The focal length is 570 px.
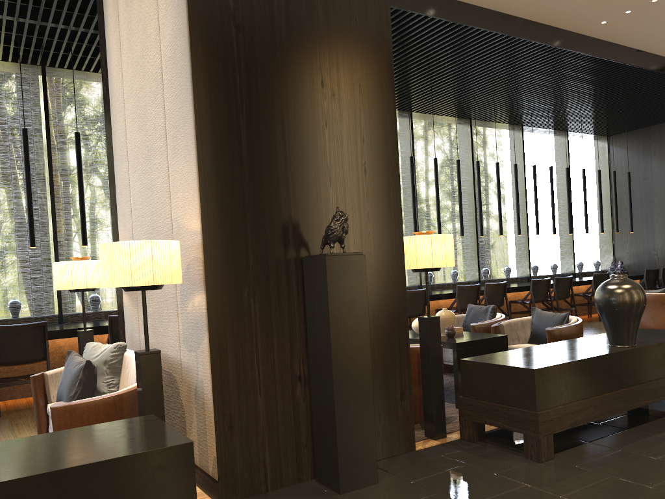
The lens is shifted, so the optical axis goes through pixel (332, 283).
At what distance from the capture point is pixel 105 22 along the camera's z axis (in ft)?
14.7

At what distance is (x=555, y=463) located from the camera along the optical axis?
10.3 feet

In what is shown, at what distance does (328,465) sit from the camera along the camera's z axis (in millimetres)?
2957

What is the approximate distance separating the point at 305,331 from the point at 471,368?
114 cm

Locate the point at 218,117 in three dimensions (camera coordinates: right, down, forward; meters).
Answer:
(-0.57, -0.83, 2.88)

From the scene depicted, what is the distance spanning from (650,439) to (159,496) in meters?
2.88

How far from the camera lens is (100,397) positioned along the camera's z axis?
113 inches

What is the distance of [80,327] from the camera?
6.14 meters

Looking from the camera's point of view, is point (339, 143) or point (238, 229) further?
point (339, 143)

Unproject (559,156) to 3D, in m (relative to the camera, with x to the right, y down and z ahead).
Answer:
(5.02, -2.82, 12.73)

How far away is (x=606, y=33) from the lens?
7.93m

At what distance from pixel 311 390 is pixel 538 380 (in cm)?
126

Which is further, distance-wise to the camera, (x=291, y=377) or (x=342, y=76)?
(x=342, y=76)

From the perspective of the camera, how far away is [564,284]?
953 cm

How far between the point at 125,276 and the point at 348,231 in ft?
3.62

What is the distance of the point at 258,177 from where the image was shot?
298 centimetres

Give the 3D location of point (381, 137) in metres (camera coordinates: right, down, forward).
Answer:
(0.29, -0.87, 3.41)

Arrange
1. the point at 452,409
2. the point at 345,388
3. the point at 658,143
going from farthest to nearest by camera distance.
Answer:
the point at 658,143, the point at 452,409, the point at 345,388

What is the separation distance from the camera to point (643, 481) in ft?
9.23

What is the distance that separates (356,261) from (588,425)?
6.84 ft

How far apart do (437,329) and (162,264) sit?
1.85 meters

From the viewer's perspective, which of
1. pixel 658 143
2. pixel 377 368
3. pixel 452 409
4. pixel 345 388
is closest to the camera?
pixel 345 388

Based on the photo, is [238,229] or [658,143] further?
[658,143]
